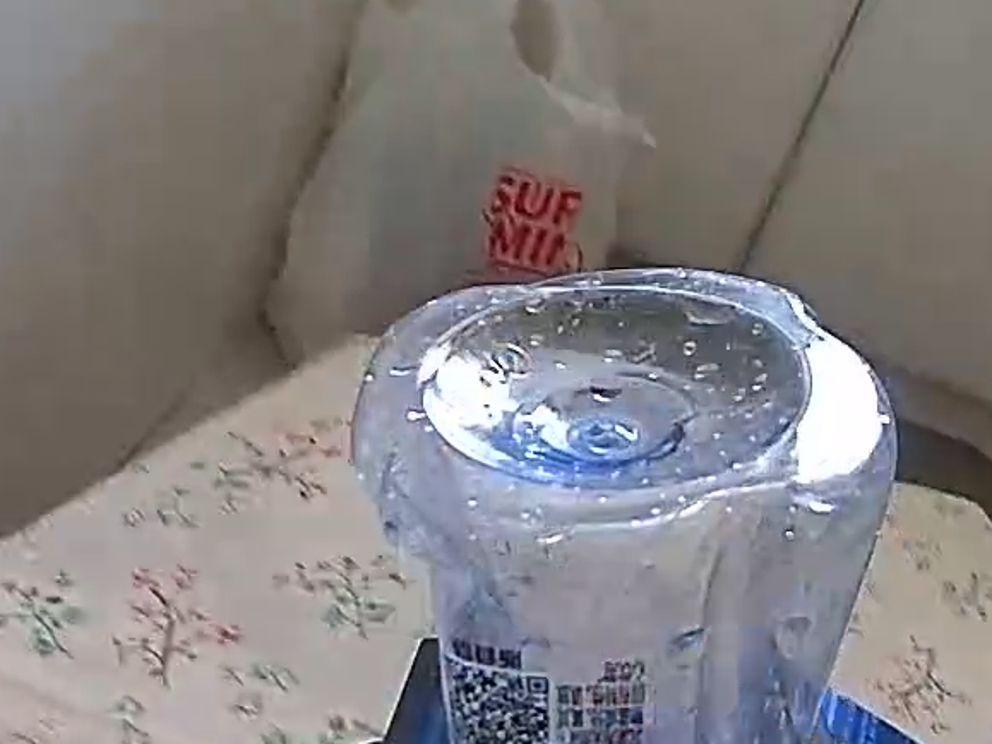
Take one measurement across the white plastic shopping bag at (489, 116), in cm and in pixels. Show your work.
True span ≈ 25.2 cm
Edge pixels: (347, 68), (627, 163)
Span in the image = √((627 − 347)² + (163 − 68)²) = 296 px
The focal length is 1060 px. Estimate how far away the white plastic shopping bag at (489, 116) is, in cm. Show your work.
Depth = focal length × true span / span in the image = 1060 × 25.2 / 296 = 90.2 cm
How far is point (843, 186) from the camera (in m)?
1.003
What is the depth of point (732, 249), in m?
1.068
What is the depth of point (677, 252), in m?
1.083
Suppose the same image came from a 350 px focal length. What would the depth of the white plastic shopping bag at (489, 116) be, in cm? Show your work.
Depth = focal length × true span / span in the image = 350 × 25.2 / 296 = 29.8 cm
